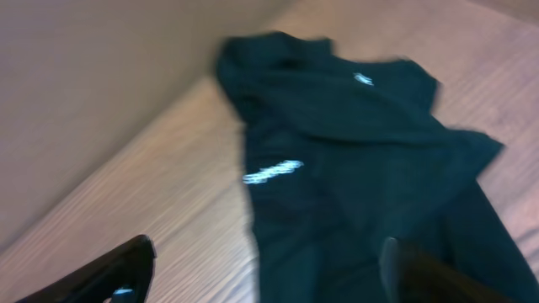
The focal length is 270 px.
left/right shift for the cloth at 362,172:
right: 9 cm
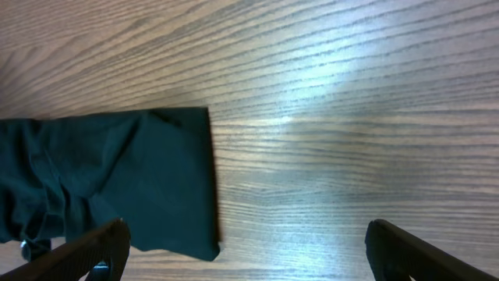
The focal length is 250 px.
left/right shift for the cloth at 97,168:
left: 18 cm
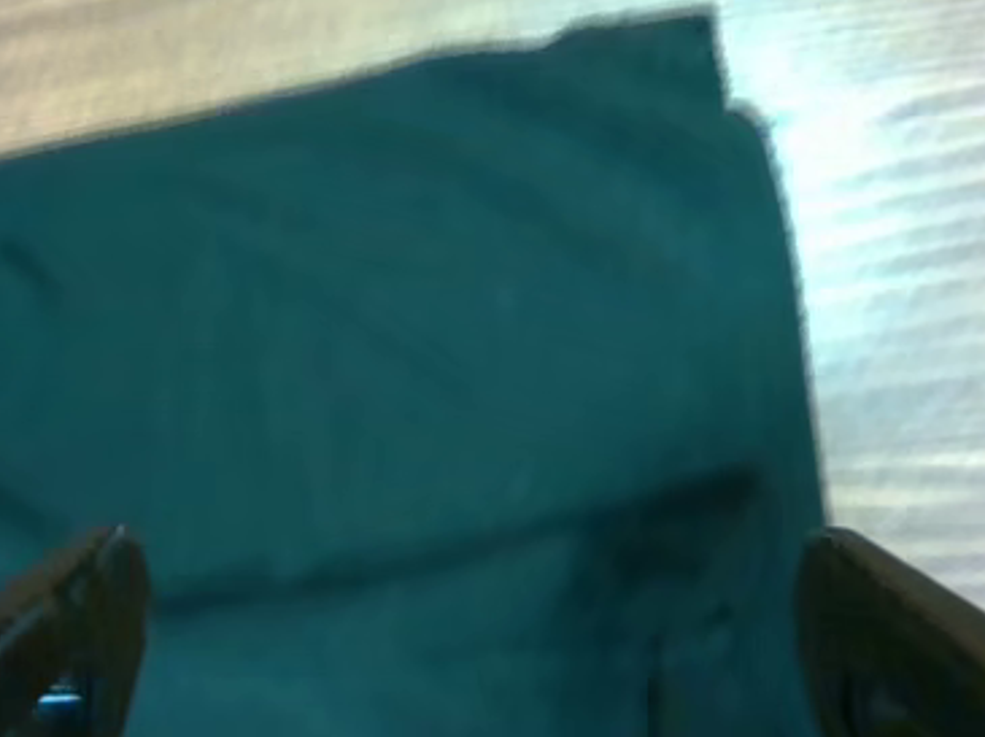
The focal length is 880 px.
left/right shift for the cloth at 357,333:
left: 4 cm
